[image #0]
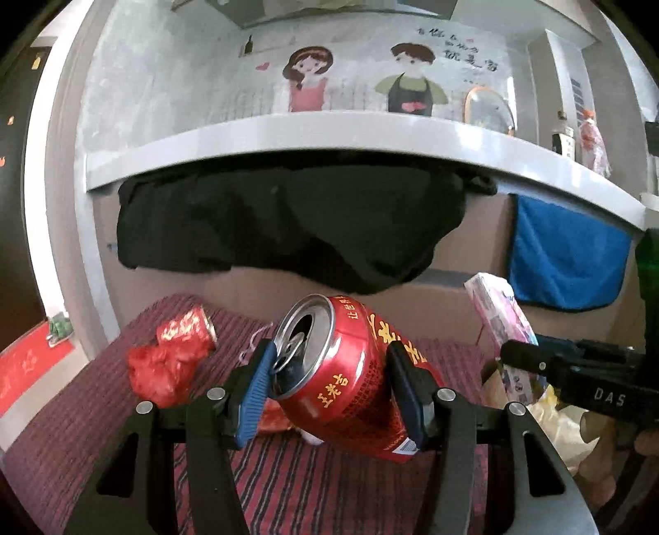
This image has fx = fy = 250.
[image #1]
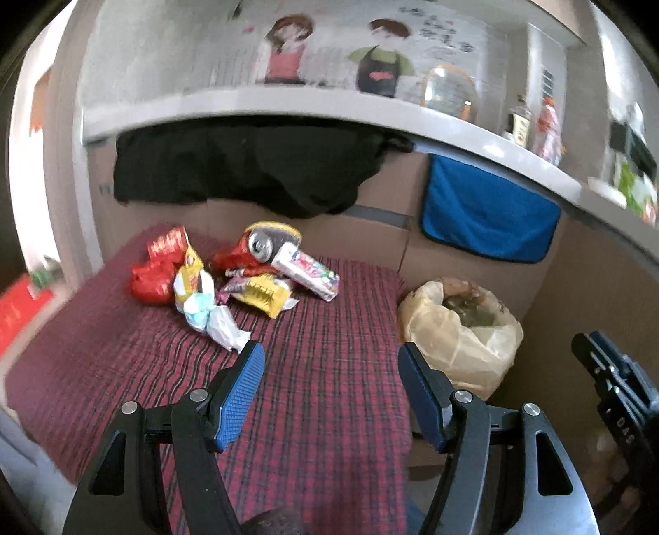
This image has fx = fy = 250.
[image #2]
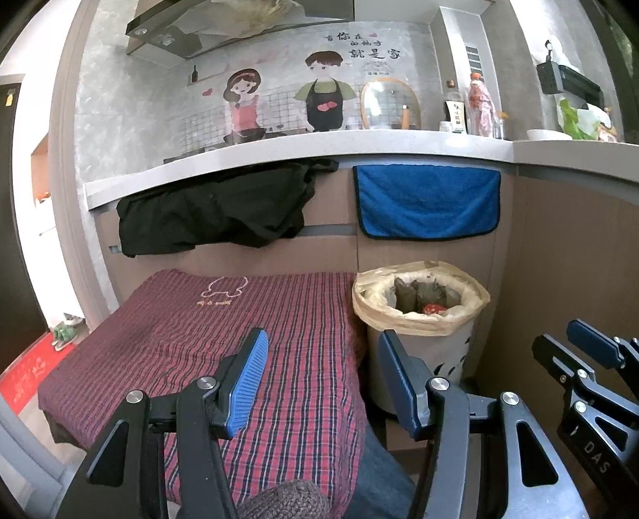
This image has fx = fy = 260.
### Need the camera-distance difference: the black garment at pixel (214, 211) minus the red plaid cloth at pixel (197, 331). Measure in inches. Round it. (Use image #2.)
6 in.

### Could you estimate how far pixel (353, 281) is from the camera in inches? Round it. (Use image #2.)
22 in.

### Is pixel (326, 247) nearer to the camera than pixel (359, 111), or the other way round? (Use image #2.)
Pixel (326, 247).

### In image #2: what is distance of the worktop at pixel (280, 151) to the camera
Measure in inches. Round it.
20 in.

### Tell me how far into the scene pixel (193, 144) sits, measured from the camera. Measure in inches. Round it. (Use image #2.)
43 in.

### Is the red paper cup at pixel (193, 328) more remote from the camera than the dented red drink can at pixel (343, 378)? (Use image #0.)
Yes.

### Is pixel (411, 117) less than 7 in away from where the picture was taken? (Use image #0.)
No.

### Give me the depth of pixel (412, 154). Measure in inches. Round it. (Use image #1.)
16 in.

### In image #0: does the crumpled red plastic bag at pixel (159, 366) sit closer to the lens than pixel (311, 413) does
No.

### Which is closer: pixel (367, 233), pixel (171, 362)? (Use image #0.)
Pixel (171, 362).

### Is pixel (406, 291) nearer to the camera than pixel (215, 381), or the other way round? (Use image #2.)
Pixel (215, 381).

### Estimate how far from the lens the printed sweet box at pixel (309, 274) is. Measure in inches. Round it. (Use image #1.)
15 in.

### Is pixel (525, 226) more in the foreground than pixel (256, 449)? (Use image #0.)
No.

